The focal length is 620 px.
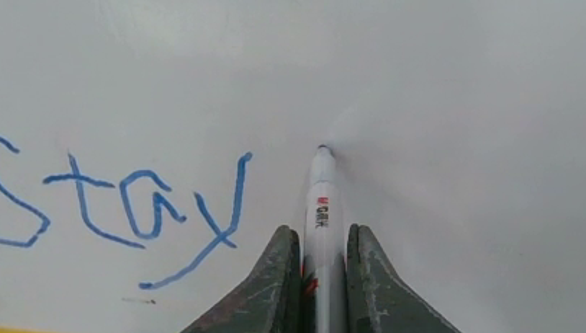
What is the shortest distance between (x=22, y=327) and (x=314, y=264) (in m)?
0.213

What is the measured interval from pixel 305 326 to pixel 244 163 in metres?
0.120

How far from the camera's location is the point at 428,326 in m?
0.088

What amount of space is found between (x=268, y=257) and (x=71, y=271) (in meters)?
0.171

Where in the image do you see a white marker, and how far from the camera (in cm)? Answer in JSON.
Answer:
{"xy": [318, 222], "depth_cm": 15.4}

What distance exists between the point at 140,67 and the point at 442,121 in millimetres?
102

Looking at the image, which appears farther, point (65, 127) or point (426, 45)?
point (65, 127)

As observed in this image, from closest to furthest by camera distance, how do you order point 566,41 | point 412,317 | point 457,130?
1. point 412,317
2. point 566,41
3. point 457,130

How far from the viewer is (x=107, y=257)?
258 millimetres

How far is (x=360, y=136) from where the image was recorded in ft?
0.676

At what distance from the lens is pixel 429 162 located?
8.06 inches

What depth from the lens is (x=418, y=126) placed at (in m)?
0.200

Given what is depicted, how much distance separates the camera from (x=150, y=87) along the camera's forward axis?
0.708 ft

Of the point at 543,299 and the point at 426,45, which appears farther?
the point at 543,299

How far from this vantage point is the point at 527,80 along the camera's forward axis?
0.603 ft

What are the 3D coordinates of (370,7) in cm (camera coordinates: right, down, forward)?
(2.3, -4.7, 18.4)

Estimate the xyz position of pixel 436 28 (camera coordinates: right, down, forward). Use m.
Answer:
(0.043, -0.041, 0.183)

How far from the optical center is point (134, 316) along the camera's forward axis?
27.0 cm
